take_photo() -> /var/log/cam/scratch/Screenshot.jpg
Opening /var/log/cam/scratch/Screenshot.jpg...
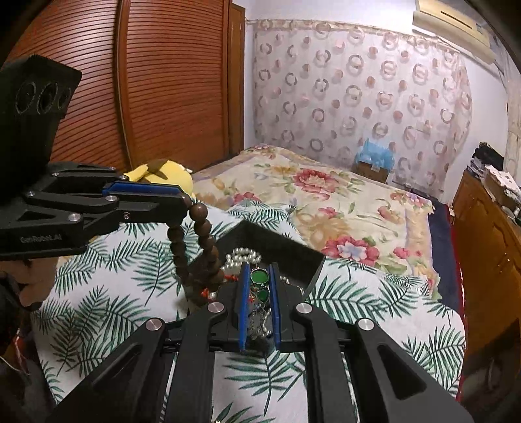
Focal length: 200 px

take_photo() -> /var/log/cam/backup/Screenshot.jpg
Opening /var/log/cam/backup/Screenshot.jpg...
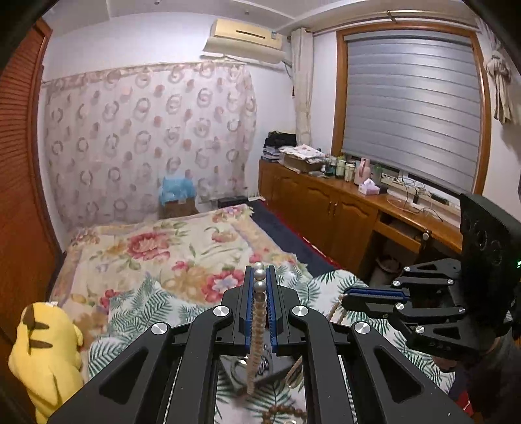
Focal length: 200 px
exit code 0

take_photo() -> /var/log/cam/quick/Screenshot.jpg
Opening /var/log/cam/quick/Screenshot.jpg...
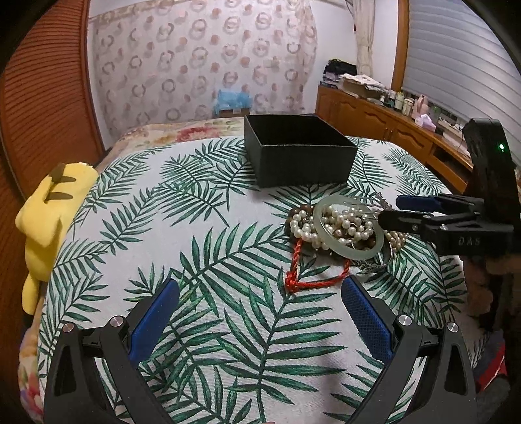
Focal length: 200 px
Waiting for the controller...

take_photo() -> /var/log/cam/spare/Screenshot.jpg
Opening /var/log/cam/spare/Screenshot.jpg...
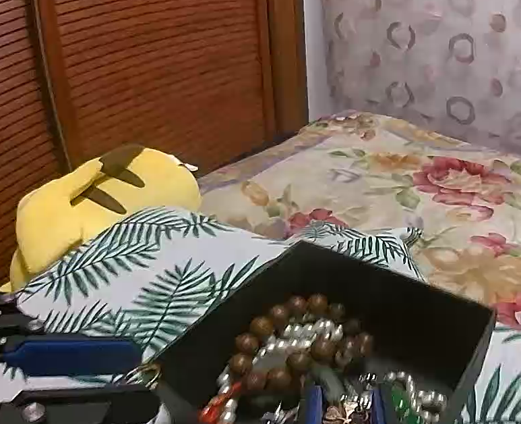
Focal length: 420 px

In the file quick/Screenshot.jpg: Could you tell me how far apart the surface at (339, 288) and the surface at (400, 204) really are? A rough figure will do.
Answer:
~12 cm
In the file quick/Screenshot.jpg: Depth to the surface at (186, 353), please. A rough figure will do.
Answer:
~11 cm
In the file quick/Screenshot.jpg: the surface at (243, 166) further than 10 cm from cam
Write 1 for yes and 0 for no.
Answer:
1
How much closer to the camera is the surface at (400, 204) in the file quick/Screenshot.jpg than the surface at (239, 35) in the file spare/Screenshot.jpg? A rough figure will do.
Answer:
101 cm
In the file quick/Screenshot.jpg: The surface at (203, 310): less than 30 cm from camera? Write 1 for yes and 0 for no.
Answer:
1
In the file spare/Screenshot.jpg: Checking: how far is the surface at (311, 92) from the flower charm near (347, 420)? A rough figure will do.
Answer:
~226 cm
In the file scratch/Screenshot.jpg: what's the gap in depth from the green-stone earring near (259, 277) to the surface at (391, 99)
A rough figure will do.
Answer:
~115 cm
